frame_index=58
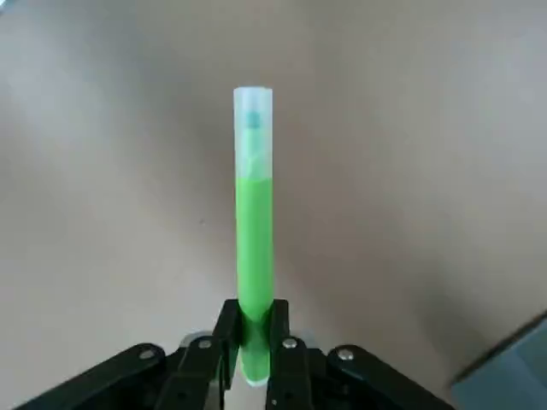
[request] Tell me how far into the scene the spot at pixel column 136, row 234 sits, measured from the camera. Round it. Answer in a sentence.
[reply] In this image, the depth of the spot at pixel column 136, row 234 is roughly 14 inches.
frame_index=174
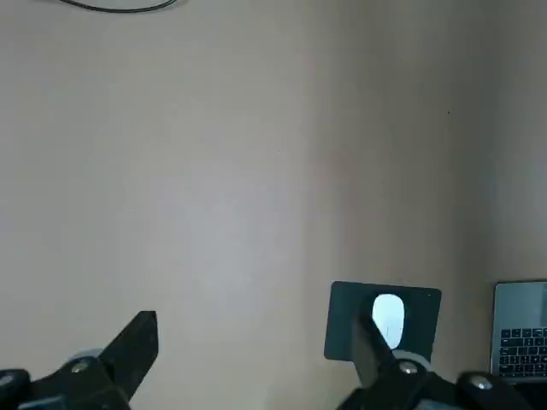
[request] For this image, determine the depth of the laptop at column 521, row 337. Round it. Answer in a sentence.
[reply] The laptop at column 521, row 337 is at a depth of 24 inches.
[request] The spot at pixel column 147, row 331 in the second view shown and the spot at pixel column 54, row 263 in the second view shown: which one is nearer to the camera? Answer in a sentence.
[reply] From the camera's viewpoint, the closer of the spot at pixel column 147, row 331 in the second view shown and the spot at pixel column 54, row 263 in the second view shown is the spot at pixel column 147, row 331 in the second view shown.
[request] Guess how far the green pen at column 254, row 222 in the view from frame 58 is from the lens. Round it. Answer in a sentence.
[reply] The distance between the lens and the green pen at column 254, row 222 in the view from frame 58 is 5 inches.
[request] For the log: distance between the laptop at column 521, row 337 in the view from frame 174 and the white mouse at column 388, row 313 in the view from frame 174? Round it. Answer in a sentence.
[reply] The estimated distance from the white mouse at column 388, row 313 in the view from frame 174 to the laptop at column 521, row 337 in the view from frame 174 is 10 inches.
